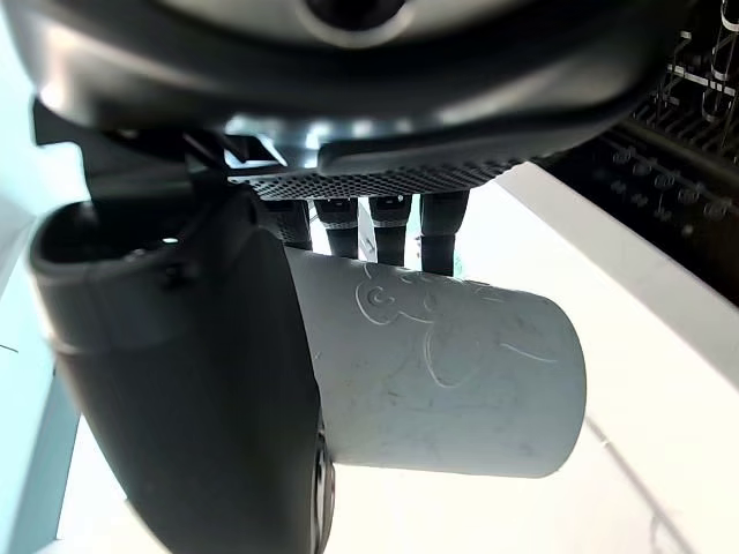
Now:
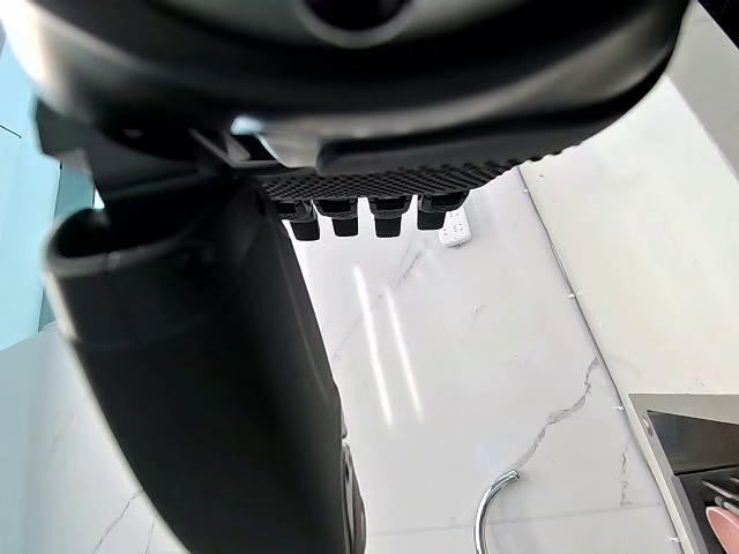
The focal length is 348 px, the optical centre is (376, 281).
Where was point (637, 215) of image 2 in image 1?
[651, 387]
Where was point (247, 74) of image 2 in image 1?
on the gripper
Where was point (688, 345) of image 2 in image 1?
out of view
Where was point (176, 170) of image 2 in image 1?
on the gripper
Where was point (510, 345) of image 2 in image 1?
[566, 517]
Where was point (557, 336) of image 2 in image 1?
[610, 495]
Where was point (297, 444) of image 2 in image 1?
on the gripper
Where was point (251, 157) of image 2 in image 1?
on the gripper
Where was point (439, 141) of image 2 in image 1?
on the gripper
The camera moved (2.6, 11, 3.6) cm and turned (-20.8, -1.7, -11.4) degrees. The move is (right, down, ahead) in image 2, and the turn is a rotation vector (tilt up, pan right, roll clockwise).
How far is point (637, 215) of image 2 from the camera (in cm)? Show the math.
In image 1: (651, 387)
Lens distortion: small
With the camera's turn undone = (651, 387) rotated by (20.8, 1.7, 11.4) degrees = (635, 310)
Shift in y = 310 − 215 = 95 px
Pixels from centre = 310 − 281 = 29 px
Depth = (focal length × move down − pixels from centre × move ahead) ÷ shift = (348 × 11 − 29 × 3.6) ÷ 95 = (3828 − 104.4) ÷ 95 = 3723.6 ÷ 95 = 39.2 cm
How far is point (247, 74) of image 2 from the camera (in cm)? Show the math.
In image 1: it moves with the camera, so can't triangulate
Depth by eye ≈ 4.0 cm
